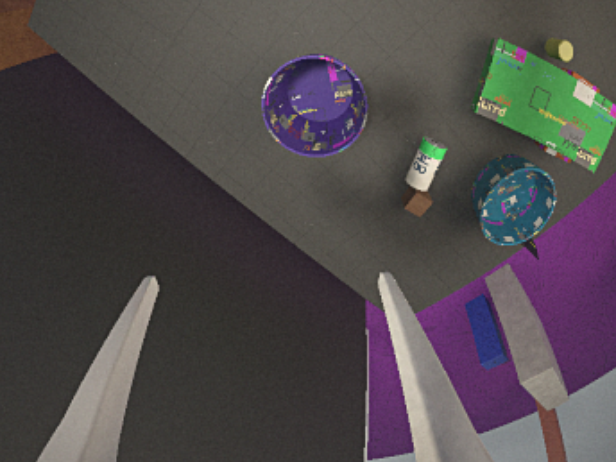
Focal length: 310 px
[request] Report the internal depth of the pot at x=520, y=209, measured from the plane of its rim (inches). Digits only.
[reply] 2
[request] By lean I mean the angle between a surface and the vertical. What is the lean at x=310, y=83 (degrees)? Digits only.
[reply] 90
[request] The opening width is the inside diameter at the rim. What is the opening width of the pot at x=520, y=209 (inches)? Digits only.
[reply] 5
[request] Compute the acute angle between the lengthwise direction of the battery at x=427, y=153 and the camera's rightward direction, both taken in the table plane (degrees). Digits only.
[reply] 75
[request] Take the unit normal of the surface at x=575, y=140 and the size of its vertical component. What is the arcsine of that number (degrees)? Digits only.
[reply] 77
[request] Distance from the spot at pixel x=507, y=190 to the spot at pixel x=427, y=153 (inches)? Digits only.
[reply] 6
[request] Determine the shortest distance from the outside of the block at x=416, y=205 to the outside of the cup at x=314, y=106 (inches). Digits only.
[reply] 5
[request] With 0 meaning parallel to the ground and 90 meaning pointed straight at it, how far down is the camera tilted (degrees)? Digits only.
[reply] 52
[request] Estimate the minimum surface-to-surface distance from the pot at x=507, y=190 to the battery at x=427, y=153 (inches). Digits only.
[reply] 3
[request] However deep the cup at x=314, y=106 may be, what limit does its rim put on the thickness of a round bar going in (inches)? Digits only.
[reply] 4
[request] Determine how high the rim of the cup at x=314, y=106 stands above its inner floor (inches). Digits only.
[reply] 3
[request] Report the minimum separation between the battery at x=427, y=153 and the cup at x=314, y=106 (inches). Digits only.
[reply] 4
